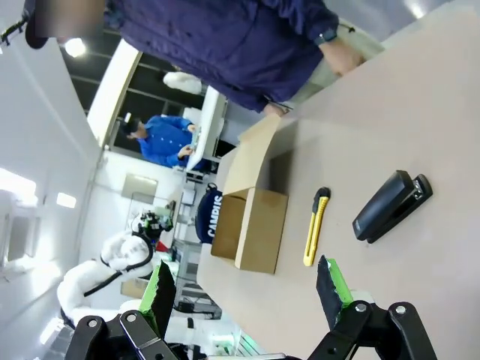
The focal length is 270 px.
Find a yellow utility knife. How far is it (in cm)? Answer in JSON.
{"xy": [322, 195], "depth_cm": 48.4}
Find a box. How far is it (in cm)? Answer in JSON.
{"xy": [247, 239], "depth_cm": 57.0}
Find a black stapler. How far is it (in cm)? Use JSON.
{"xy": [402, 194], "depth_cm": 27.6}
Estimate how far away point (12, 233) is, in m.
2.149
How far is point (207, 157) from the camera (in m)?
2.005
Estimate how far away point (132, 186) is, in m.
5.946
